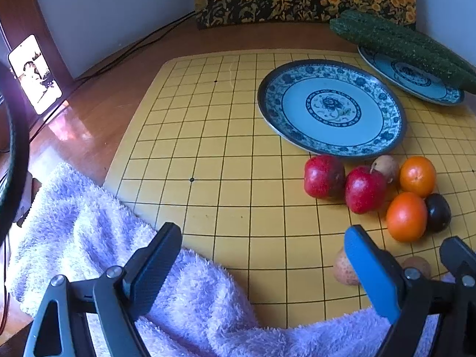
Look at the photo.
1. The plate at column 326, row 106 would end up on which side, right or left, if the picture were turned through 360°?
right
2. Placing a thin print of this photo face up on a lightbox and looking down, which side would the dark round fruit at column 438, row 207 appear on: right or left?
right
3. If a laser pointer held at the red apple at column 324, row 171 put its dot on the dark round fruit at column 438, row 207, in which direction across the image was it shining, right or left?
right
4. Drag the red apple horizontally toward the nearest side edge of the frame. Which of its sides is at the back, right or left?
left
